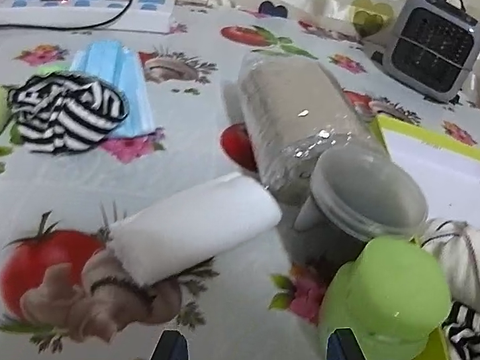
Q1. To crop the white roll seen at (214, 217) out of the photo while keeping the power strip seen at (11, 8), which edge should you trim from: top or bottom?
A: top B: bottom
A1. B: bottom

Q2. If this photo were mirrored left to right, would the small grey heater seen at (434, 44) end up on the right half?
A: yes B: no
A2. B: no

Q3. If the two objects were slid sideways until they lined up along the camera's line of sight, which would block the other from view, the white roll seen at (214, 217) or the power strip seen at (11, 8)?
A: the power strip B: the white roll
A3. B: the white roll

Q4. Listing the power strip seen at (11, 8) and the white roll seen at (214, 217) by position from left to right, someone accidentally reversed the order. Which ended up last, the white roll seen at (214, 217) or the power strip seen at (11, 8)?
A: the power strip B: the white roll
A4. A: the power strip

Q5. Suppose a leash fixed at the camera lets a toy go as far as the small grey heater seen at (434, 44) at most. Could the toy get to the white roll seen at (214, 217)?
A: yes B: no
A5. A: yes

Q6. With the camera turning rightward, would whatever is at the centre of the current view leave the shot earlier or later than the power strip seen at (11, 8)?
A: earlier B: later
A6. B: later

